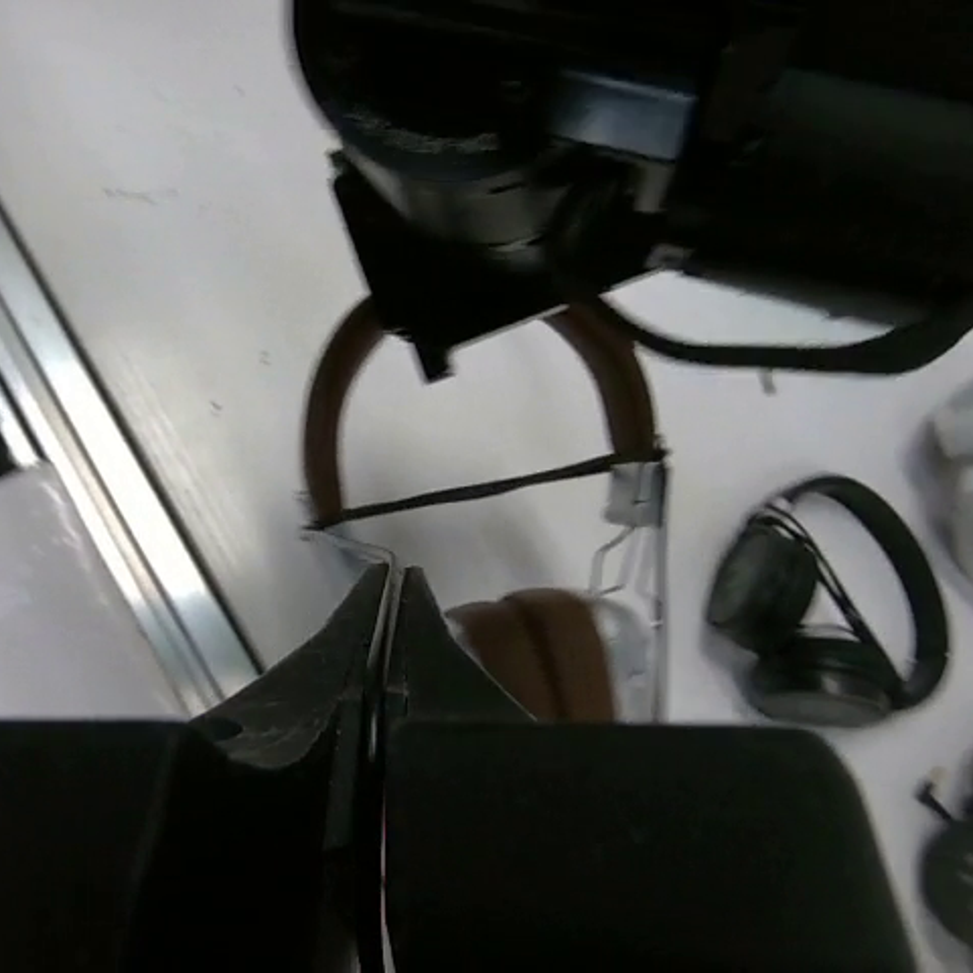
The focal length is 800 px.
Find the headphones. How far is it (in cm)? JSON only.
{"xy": [828, 680], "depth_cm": 40.8}
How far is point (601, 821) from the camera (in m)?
0.031
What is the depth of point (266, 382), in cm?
44.3
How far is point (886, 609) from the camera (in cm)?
50.6
